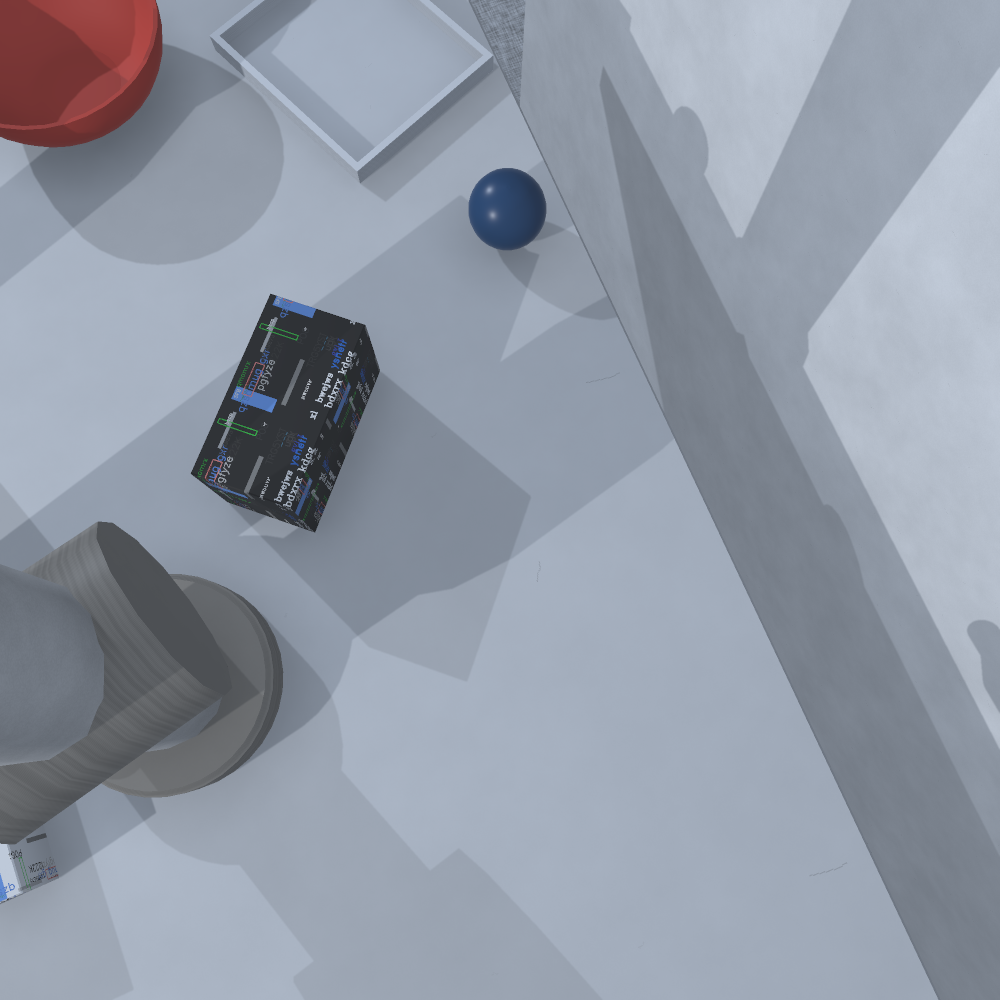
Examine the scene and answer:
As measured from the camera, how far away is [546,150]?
1.171 metres

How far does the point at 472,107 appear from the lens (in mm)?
679

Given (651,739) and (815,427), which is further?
(815,427)

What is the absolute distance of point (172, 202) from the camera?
65.6 cm

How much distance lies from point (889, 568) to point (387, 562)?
0.414 m

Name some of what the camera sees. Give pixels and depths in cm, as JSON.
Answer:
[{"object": "tray", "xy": [354, 69], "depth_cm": 68.1}, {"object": "ball", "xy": [507, 209], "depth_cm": 60.0}]

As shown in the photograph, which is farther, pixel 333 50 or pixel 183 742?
pixel 333 50

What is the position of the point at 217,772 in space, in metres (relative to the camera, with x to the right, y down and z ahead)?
(-0.173, 0.167, 0.531)

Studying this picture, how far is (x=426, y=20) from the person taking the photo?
69.3cm

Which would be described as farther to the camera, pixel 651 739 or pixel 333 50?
pixel 333 50

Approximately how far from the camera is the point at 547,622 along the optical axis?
589 mm

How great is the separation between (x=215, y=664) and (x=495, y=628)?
0.204m

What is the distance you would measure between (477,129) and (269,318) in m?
0.249

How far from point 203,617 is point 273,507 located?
84mm

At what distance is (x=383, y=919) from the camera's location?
1.788 feet

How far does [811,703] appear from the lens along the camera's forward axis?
999 millimetres

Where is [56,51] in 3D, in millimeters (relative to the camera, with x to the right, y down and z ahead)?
(-348, -352, 679)

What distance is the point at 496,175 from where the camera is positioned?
60.5 cm
